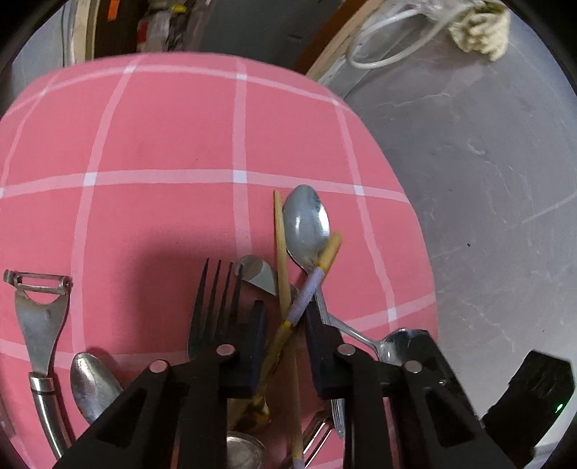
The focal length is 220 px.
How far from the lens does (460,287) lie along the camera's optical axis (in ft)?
1.378

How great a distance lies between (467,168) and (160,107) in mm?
571

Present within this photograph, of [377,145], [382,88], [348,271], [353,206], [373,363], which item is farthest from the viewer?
[382,88]

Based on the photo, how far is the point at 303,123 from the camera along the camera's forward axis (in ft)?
0.553

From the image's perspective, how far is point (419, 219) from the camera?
50.5 cm

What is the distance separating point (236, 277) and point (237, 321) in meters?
0.025

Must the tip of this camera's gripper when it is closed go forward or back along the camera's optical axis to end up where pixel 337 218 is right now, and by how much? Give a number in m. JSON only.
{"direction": "forward", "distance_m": 0.031}

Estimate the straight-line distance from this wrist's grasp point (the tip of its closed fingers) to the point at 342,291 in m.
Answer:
0.042

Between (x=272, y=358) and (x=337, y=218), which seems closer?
(x=272, y=358)

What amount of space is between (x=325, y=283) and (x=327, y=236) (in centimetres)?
3.0

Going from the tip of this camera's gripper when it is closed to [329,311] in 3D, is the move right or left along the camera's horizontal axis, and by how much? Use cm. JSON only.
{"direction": "right", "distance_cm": 2.9}

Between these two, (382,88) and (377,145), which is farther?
(382,88)

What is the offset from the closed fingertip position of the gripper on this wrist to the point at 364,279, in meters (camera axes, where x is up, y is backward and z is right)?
(0.014, -0.023, 0.058)

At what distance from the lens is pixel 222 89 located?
0.140m

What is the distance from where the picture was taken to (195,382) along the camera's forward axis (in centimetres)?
6.0

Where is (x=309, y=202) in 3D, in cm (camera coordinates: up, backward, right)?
(3.1, -14.2, 1.6)

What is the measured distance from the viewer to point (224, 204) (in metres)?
0.129

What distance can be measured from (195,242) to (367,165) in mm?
170

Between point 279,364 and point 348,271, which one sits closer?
point 279,364

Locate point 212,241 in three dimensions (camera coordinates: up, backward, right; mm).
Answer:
(5, -121, -41)

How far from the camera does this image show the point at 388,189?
20.0 cm

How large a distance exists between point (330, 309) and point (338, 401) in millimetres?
60

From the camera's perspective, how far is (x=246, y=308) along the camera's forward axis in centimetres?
12.0

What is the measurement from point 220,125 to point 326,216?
0.100 m

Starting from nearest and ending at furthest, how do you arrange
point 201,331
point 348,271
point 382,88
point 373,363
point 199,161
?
point 373,363, point 201,331, point 199,161, point 348,271, point 382,88

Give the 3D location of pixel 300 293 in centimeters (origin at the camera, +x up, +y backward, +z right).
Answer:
(-2.3, -12.0, 0.9)

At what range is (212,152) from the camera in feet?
0.430
